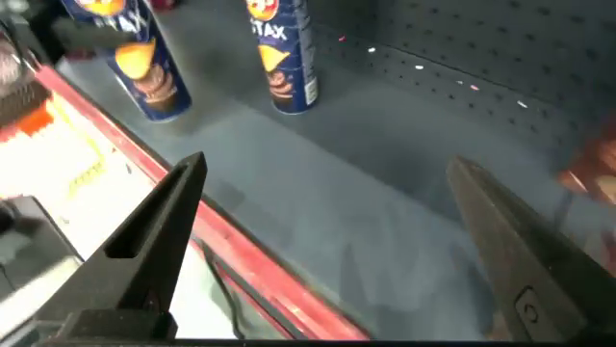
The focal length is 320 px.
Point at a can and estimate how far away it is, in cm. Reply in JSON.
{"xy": [141, 64], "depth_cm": 34.1}
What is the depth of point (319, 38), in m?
0.490
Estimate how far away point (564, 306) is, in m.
0.067
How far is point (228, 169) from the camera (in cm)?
40.9
